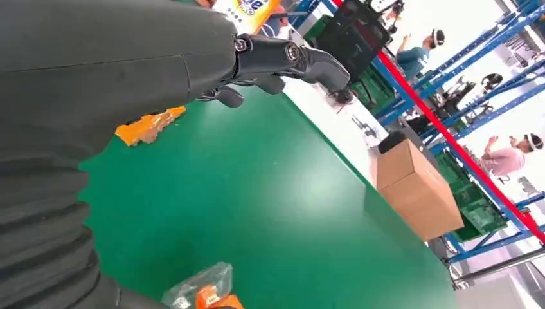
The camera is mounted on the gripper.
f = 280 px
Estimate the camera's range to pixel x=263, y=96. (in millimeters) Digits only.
616
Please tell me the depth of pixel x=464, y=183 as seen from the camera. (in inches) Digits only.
89.1
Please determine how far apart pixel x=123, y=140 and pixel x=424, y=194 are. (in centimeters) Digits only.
68.5
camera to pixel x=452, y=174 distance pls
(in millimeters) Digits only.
2279
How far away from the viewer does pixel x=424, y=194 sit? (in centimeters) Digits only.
70.2
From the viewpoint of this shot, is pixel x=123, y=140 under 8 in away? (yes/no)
No.
